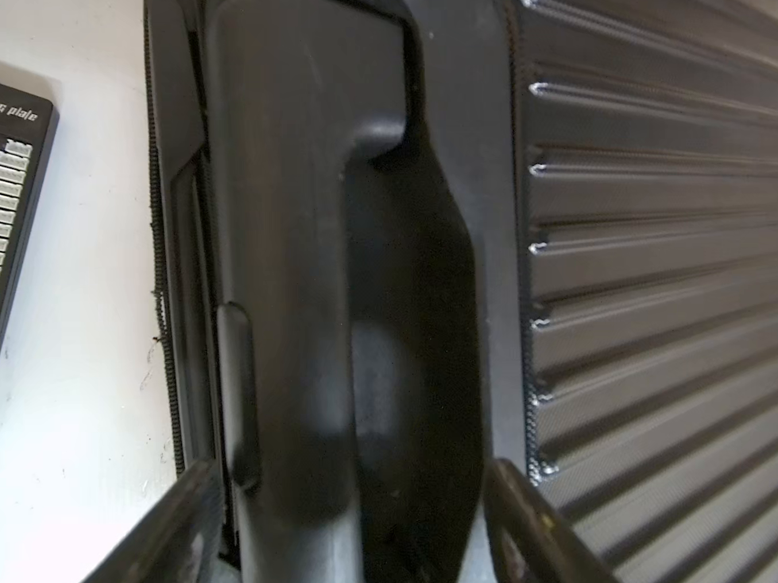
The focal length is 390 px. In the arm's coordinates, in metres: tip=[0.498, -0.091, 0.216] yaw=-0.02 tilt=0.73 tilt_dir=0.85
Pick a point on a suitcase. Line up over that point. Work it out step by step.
Suitcase: at (506, 210)
Spot straight below the gripper: (210, 357)
Offset right in the image ~ 0.035 m
Offset up in the image ~ 0.062 m
Image right, in the arm's axes = (cos(yaw), sin(yaw)) = (cos(-0.02), sin(-0.02)) = (1.000, -0.020)
Image up, in the arm's axes = (-sin(yaw), cos(yaw)) = (0.020, 1.000)
Move = offset right * image right + offset up * image up = 0.035 * (1.000, -0.020) + 0.062 * (0.020, 1.000) = (0.036, 0.061) m
Goal = tip + move = (0.498, -0.091) + (0.036, 0.061) = (0.534, -0.030) m
Length of the move = sqrt(0.036**2 + 0.061**2) = 0.071 m
Lined up before moving (within 0.02 m)? 0.071 >= 0.02, so no
